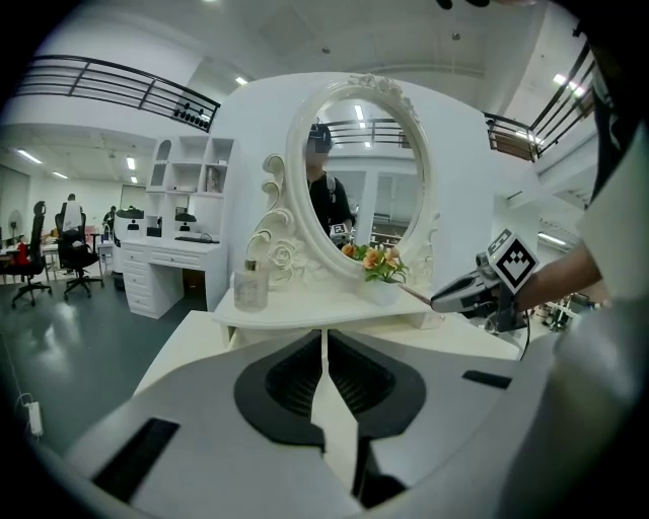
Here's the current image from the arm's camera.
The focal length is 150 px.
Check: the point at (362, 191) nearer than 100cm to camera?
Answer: No
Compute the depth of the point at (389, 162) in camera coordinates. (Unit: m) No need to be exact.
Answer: 2.42m
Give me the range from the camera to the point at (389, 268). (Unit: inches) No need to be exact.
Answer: 14in
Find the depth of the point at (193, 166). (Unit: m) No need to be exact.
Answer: 1.16m
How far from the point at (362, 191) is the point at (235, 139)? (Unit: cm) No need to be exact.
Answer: 218cm
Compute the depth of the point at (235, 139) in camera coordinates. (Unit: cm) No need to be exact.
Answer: 120cm
